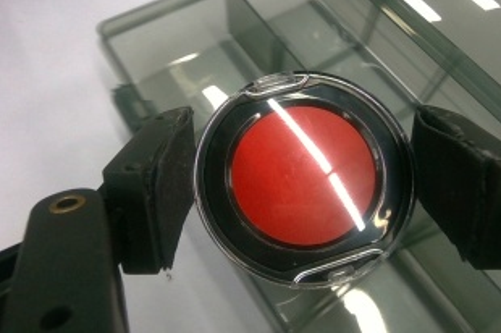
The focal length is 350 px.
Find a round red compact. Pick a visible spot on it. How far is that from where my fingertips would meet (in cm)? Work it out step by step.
Where the fingertips would meet: pixel (305, 159), depth ≈ 11.2 cm
Round red compact: pixel (304, 164), depth ≈ 8.7 cm
Ahead = object depth - fingertip depth = 8.7 - 11.2 = -2.5 cm
Right of the fingertips ≈ -0.2 cm
Down from the fingertips ≈ 0.0 cm
Straight-line distance = √(ahead² + right² + down²) = √((-2.5)² + (-0.2)² + 0.0²) = 2.5 cm
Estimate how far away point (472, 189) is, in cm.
7.4
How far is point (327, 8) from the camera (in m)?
0.221
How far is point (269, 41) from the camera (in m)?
0.207
